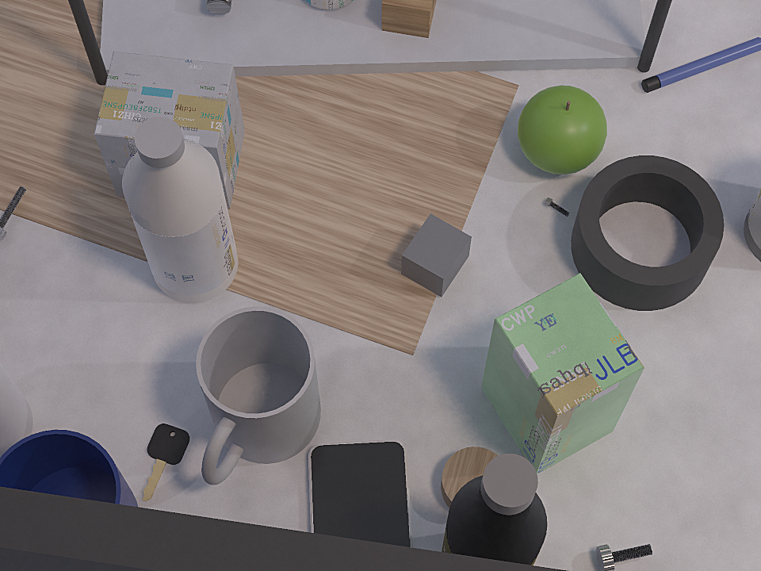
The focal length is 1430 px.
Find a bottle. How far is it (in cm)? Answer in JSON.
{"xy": [180, 212], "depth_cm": 93.9}
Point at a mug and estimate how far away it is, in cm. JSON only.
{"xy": [256, 381], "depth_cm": 104.1}
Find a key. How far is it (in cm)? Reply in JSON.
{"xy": [165, 453], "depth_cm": 102.0}
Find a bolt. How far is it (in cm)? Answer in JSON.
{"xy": [556, 207], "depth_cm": 109.5}
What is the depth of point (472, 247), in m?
1.087
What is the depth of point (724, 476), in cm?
101.7
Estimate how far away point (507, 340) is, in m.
0.915
